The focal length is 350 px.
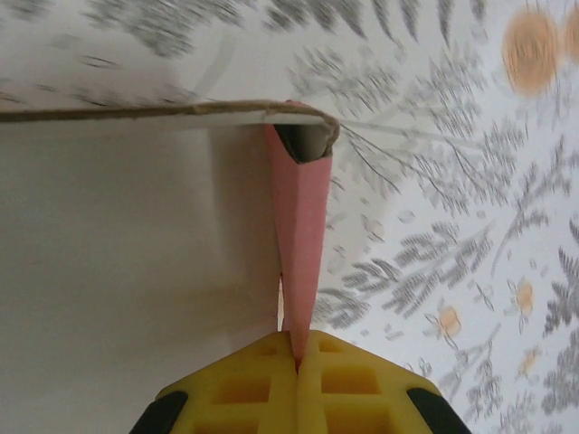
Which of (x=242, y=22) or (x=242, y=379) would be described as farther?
(x=242, y=22)

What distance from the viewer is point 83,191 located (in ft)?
0.353

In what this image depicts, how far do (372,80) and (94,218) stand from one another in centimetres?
11.4

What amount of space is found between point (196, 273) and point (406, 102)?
0.110 metres

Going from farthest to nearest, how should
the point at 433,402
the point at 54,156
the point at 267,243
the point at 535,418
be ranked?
the point at 535,418 > the point at 267,243 > the point at 54,156 > the point at 433,402

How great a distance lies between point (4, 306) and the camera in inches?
4.09

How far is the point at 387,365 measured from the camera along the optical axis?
7.1 cm

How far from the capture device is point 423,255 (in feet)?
0.545

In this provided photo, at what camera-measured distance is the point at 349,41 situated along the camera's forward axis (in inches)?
5.34

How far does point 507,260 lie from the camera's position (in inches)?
7.51

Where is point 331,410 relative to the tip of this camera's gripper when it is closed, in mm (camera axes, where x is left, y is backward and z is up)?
(-5, 35, 3)

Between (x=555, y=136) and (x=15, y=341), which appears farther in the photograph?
(x=555, y=136)

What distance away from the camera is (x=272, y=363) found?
0.240 ft

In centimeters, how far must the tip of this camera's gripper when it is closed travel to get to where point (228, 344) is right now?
5.0

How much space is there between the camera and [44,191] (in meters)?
0.104

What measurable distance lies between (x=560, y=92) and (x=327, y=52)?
14.3cm

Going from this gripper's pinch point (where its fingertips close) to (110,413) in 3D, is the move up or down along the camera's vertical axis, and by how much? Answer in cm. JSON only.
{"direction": "down", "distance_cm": 3.2}

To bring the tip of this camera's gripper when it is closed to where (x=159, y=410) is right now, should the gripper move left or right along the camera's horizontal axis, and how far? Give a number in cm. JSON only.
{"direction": "left", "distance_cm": 2.3}

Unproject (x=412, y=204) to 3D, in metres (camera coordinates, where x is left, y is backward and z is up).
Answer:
(-0.054, -0.159, 0.005)

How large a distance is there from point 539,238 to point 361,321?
0.402 feet

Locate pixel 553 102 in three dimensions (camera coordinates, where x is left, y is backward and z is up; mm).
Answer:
(-140, -187, 61)

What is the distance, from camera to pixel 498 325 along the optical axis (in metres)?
0.196

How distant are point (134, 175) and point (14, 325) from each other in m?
0.057

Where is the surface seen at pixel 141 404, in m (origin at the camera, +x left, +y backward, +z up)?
(0.053, -0.124, -0.067)

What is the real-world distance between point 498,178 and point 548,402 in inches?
6.31

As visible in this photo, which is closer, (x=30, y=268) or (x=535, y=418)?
(x=30, y=268)

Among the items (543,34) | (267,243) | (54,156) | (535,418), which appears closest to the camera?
(54,156)
